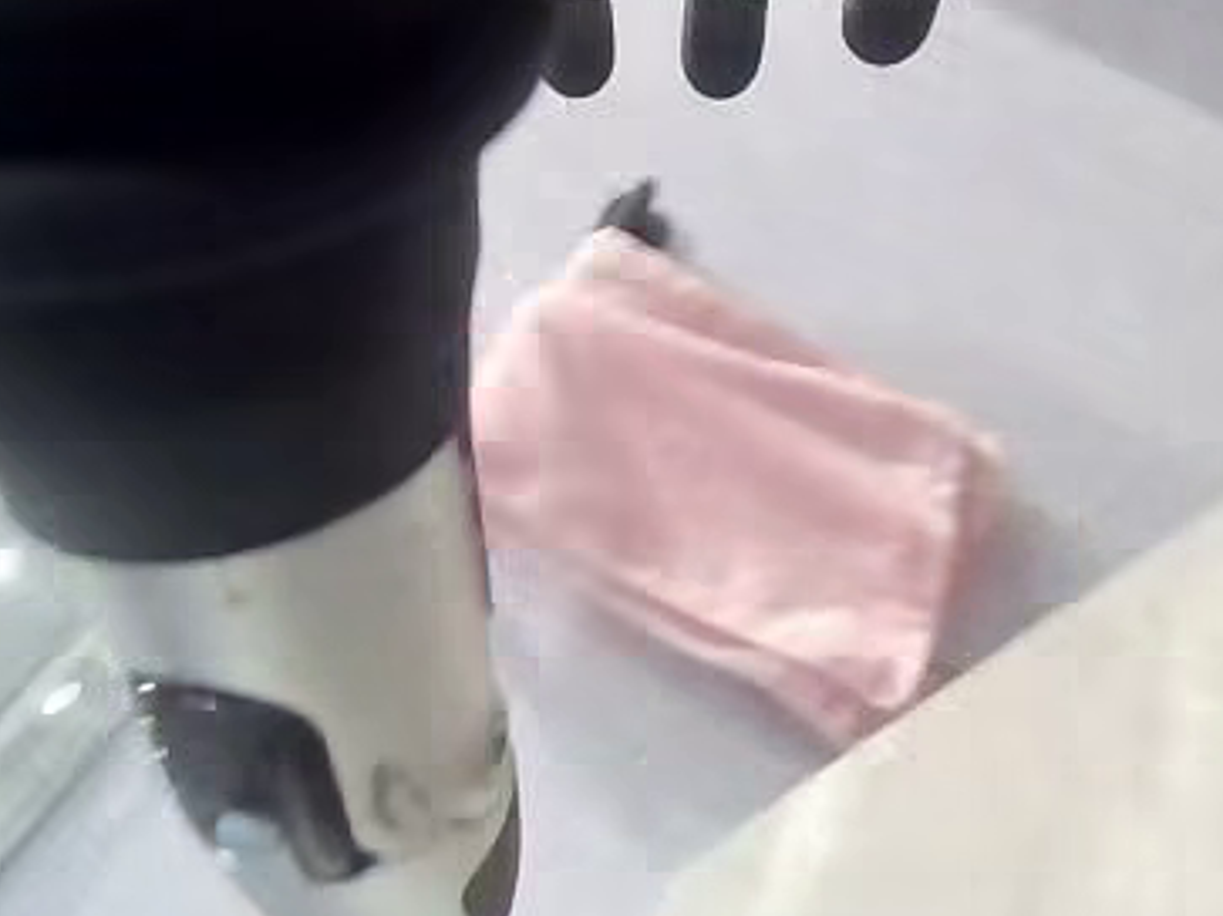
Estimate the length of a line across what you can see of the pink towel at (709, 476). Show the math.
Physical size ≈ 35.0 cm
Edges: (489, 354), (943, 605)
Apparent size = √((943 - 489)² + (605 - 354)²) = 519 px
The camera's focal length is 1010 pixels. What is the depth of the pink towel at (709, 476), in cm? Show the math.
Depth = focal length · physical size / apparent size = 1010 · 35.0 / 519 = 68.1 cm
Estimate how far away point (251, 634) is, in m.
0.071
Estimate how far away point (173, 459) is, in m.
0.062
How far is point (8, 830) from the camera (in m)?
0.506
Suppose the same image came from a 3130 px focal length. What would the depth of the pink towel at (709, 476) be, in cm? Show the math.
Depth = focal length · physical size / apparent size = 3130 · 35.0 / 519 = 211.1 cm
